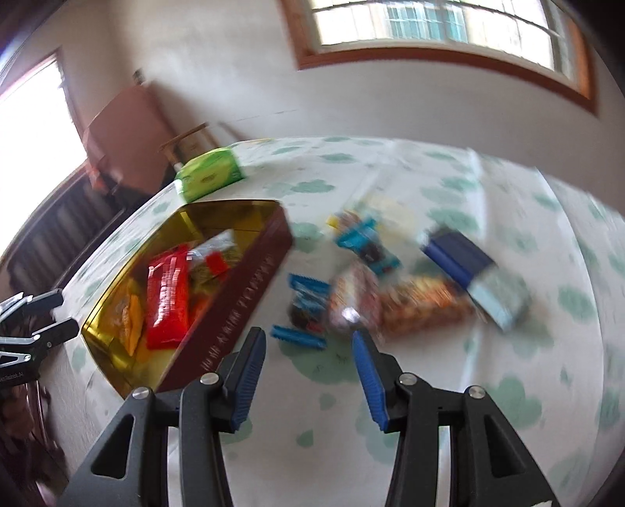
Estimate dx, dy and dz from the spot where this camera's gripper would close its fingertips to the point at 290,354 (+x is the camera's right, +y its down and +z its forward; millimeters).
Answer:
(-15, 30, 49)

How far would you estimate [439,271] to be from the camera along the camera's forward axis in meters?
0.200

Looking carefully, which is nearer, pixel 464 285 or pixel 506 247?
pixel 464 285

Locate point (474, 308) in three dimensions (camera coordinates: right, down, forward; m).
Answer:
(0.131, 0.030, 0.153)

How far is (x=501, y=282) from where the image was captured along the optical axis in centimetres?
15.1

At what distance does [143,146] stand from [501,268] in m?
2.453

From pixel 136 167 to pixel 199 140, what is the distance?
0.721 m

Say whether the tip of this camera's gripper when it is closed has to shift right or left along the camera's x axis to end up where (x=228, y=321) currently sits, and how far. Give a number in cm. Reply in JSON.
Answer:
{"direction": "left", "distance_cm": 6.4}

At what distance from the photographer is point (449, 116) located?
29.92 inches

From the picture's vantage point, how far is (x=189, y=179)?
0.405 meters

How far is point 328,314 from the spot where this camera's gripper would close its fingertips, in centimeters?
5.2

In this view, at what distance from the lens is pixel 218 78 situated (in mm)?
1162

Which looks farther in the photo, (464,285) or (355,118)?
(355,118)

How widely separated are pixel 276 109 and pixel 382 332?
1454 millimetres

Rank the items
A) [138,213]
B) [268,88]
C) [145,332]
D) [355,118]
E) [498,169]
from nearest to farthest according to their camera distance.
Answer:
[145,332], [498,169], [138,213], [355,118], [268,88]

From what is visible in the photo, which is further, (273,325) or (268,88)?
(268,88)

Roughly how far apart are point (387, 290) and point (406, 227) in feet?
0.335

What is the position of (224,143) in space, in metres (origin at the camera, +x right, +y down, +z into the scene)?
(-0.650, -0.983, 1.599)

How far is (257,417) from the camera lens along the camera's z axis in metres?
0.146

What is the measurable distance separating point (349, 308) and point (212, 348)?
106mm

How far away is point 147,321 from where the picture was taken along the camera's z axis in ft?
0.685

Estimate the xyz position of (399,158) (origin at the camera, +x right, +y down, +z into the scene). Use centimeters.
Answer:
(16.5, -20.0, 37.5)

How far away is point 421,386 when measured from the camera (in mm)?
72

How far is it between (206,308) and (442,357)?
0.175m

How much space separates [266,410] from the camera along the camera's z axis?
0.491ft

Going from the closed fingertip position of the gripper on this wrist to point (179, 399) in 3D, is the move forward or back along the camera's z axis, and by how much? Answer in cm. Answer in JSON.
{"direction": "back", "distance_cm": 6.2}

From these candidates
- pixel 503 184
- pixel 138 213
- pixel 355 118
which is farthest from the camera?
pixel 355 118
